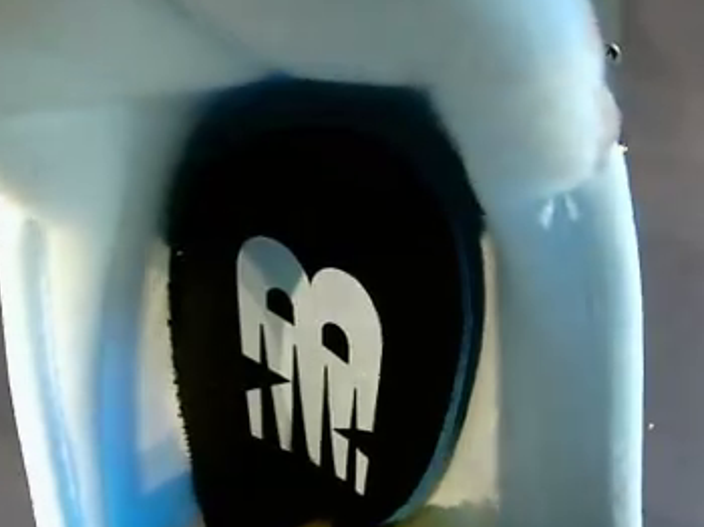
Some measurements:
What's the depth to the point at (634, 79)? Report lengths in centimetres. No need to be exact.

The camera is 12 cm from the point at (634, 79).

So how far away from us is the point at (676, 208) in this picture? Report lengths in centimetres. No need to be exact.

12 cm, roughly.

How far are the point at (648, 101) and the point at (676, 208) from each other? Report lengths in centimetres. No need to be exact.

Straight line: 4 cm.

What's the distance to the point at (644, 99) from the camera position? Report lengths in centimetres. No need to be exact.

Around 12 cm.

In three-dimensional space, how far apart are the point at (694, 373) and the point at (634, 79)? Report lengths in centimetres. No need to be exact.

~11 cm

